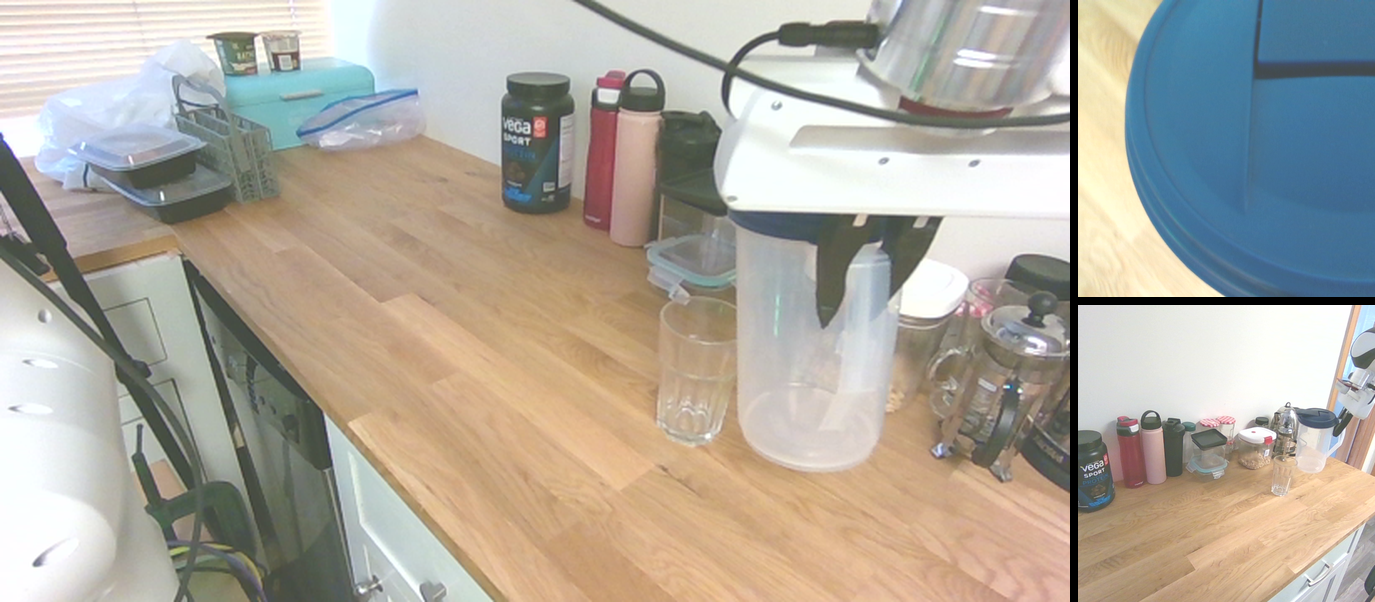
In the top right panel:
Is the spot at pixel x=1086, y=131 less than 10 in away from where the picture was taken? no
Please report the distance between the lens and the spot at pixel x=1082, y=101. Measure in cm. 42.9 cm
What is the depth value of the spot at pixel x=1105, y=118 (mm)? 424 mm
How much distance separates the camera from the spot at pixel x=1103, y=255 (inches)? 15.2 in
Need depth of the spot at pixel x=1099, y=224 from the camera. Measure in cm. 39.5 cm
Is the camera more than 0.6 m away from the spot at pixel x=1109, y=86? no
